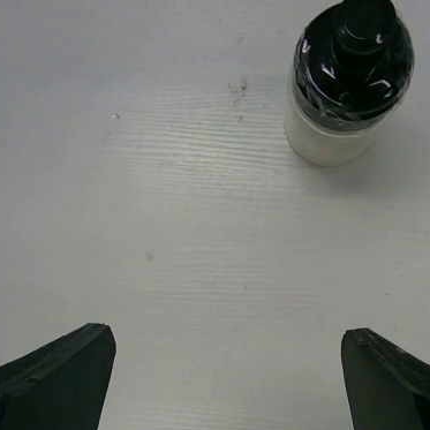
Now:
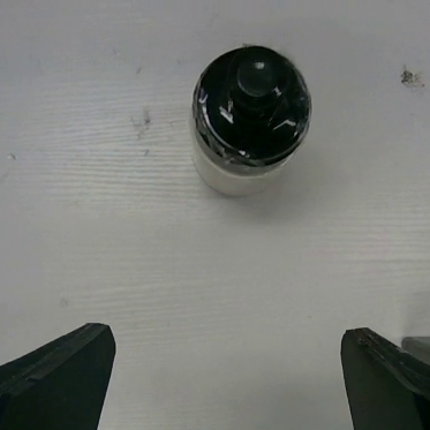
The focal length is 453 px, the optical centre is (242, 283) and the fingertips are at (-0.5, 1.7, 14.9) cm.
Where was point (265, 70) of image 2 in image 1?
[373, 11]
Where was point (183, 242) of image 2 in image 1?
[267, 209]
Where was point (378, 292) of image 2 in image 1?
out of view
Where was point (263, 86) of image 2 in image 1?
[369, 28]
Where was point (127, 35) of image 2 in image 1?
[232, 5]
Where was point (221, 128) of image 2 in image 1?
[321, 80]
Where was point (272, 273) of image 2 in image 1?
[354, 248]
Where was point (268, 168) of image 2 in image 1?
[363, 125]
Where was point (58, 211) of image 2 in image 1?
[152, 170]
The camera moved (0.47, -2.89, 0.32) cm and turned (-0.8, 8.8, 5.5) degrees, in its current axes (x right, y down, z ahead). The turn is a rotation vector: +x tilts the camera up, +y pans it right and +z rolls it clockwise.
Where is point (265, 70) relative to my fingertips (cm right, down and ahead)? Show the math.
Match in image 1: (373, 11)
Lens distortion: small
Corrected for the turn = (373, 11) rotated by (0.8, -8.8, -5.5) degrees = (275, 2)
Disparity in y = 2 - 70 = -68 px
Pixels from centre = 2 - 283 = -281 px
Depth = (focal length · move down - pixels from centre · move ahead) / disparity = (453 · (-2.89) - (-281) · 0.32) / (-68) = (-1309.17 - (-89.92)) / (-68) = -1219.25 / (-68) = 17.9 cm
Right of the camera = (x - centre x) · depth / focal length = (265 - 242) · 17.9 / 453 = 0.9 cm
Down from the camera = (y - centre y) · depth / focal length = (70 - 283) · 17.9 / 453 = -8.4 cm
Offset = (right, down, depth) - fingertips = (0.9, -8.4, 17.9) - (-0.5, 1.7, 14.9) = (1.4, -10.1, 3.0) cm
Between the fingers? no
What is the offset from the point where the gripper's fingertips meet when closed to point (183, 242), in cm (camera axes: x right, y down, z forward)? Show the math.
Match in image 1: (267, 209)
Lens distortion: small
Corrected for the turn = (267, 209) rotated by (0.8, -8.8, -5.5) degrees = (190, 203)
Disparity in y = 203 - 242 = -39 px
Pixels from centre = 203 - 283 = -80 px
Depth = (focal length · move down - pixels from centre · move ahead) / disparity = (453 · (-2.89) - (-80) · 0.32) / (-39) = (-1309.17 - (-25.6)) / (-39) = -1283.57 / (-39) = 32.9 cm
Right of the camera = (x - centre x) · depth / focal length = (183 - 242) · 32.9 / 453 = -4.3 cm
Down from the camera = (y - centre y) · depth / focal length = (242 - 283) · 32.9 / 453 = -3.0 cm
Offset = (right, down, depth) - fingertips = (-4.3, -3.0, 32.9) - (-0.5, 1.7, 14.9) = (-3.8, -4.7, 18.0) cm
Between the fingers? no
